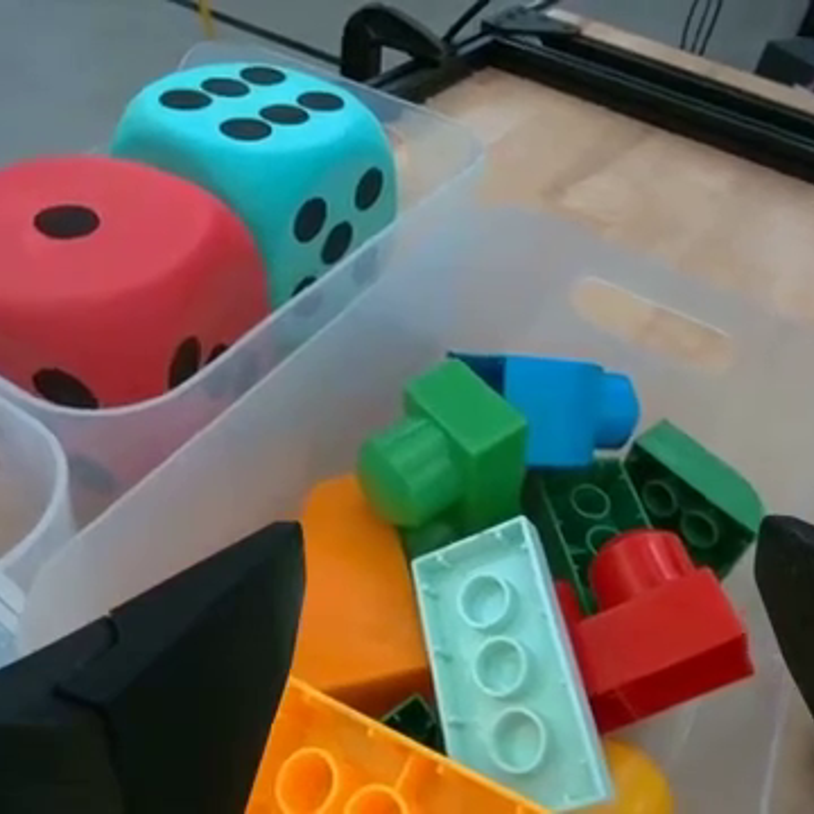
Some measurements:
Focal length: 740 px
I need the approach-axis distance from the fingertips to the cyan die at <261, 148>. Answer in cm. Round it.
Looks like 15 cm.
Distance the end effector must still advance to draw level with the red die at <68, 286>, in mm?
I'd say 86 mm.
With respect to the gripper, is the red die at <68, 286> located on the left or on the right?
Left, judging by the image.
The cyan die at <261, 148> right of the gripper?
No
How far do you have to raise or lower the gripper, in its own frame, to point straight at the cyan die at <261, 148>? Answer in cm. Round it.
It's 6 cm up.
